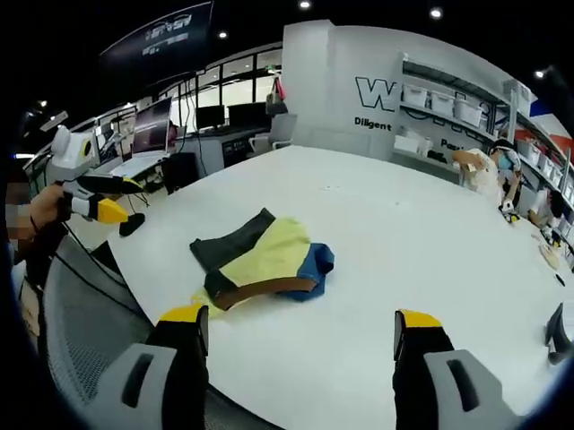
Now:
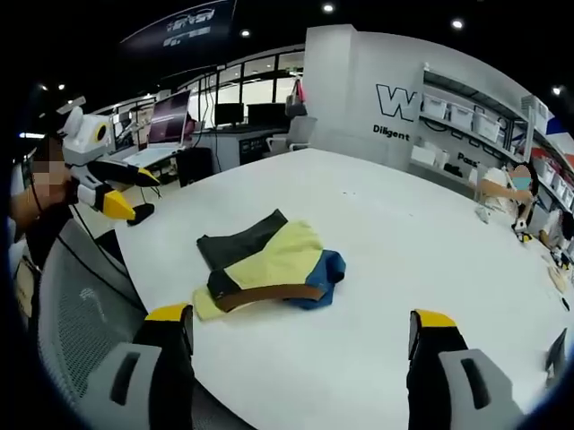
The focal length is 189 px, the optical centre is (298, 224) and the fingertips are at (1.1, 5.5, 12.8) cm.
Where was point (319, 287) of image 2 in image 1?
[311, 279]
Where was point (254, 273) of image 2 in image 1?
[248, 270]
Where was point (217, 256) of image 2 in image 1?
[211, 258]
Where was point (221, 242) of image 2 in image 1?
[213, 244]
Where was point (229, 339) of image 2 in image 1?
[229, 337]
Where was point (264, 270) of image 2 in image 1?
[257, 266]
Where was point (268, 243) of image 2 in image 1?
[259, 241]
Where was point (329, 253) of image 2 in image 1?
[317, 246]
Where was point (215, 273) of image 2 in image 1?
[211, 274]
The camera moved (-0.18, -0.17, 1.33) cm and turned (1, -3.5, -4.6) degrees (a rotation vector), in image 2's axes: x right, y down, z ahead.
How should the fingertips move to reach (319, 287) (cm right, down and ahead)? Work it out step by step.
Match in image 1: (311, 279)
Lens distortion: small
With the camera's turn undone = (311, 279) rotated by (-1, 3.5, 4.6) degrees = (318, 284)
Disparity in y = 284 - 287 = -3 px, too small to triangulate
Depth by eye ~ 24.9 cm
Right of the camera ~ 2.9 cm
Down from the camera ~ 8.8 cm
Offset = (right, down, depth) - fingertips = (2.9, 8.8, 24.9) - (1.1, 5.5, 12.8) = (1.8, 3.3, 12.1) cm
If I closed now, would that point be between the fingertips? no
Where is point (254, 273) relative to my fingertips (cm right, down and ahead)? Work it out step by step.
Match in image 1: (248, 270)
Lens distortion: small
With the camera's turn undone = (248, 270) rotated by (-1, 3.5, 4.6) degrees = (256, 269)
Disparity in y = 269 - 273 = -4 px, too small to triangulate
Depth by eye ~ 22.9 cm
Right of the camera ~ -5.6 cm
Down from the camera ~ 6.3 cm
Offset = (right, down, depth) - fingertips = (-5.6, 6.3, 22.9) - (1.1, 5.5, 12.8) = (-6.7, 0.8, 10.1) cm
If I closed now, would that point be between the fingertips? no
